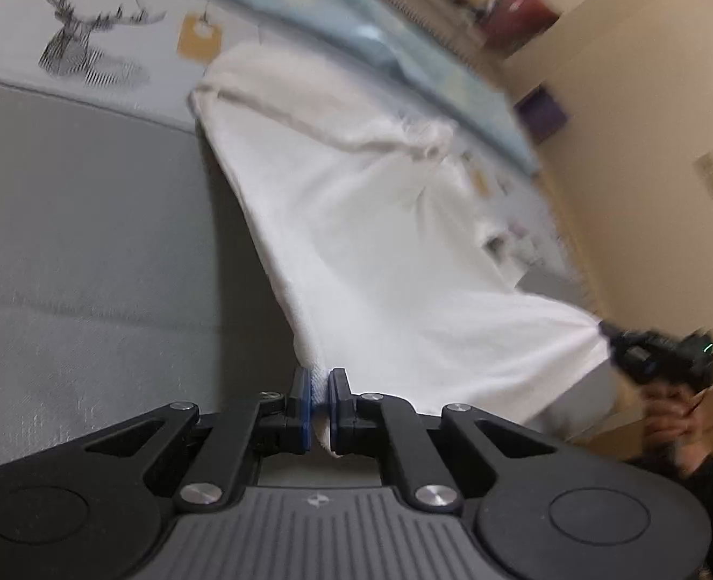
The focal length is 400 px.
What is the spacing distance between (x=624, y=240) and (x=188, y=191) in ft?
5.367

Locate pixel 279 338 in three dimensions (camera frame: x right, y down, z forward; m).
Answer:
(-0.060, 0.038, 0.311)

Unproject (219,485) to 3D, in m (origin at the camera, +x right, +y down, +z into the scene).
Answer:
(-0.024, 0.035, 0.062)

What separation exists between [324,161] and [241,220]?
145 millimetres

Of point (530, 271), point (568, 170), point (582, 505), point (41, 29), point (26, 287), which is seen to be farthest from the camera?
point (568, 170)

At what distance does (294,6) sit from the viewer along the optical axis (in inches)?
23.64

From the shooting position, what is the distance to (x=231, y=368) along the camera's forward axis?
0.272m

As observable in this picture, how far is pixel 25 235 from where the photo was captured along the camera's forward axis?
0.199 m

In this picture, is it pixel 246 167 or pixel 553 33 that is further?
pixel 553 33

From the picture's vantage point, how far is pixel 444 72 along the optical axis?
39.40 inches

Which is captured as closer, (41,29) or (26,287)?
(26,287)

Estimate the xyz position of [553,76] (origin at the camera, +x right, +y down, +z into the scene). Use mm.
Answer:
(956, -998, 1551)

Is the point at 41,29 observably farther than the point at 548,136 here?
No

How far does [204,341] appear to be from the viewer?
26.6 centimetres

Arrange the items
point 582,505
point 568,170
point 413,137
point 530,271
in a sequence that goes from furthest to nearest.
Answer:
point 568,170 > point 530,271 > point 413,137 > point 582,505

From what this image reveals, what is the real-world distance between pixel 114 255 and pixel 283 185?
0.181 meters

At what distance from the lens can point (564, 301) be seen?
874 millimetres

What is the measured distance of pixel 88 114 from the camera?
266mm

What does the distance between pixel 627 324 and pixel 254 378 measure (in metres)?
1.559

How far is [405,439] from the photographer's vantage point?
0.084 m

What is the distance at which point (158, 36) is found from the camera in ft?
1.186

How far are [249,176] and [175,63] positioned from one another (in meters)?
0.184

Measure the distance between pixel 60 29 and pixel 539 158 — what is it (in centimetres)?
142.1
